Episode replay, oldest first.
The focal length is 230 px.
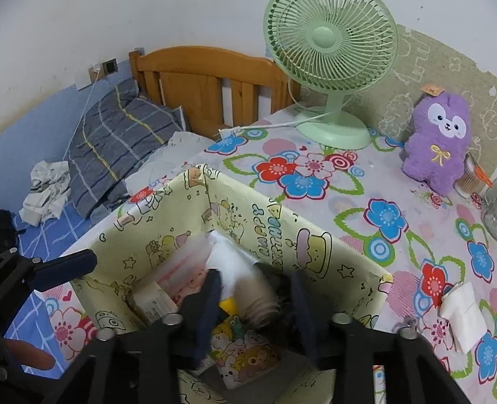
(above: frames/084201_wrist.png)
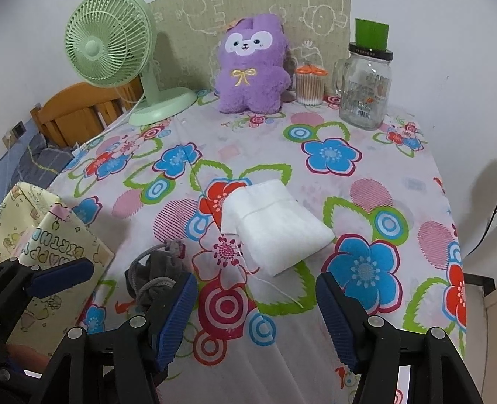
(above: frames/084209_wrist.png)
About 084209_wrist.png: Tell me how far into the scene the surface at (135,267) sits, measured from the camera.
6.8 in.
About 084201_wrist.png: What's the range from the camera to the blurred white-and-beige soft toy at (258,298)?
6.4 in.
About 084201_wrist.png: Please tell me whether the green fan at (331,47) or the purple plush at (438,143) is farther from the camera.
The purple plush.
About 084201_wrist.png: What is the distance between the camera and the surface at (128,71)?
38.7 in.
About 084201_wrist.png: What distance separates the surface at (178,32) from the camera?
27.2 in.
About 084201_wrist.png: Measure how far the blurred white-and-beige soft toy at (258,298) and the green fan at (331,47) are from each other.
13.2 in.
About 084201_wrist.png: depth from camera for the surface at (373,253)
9.9 in.
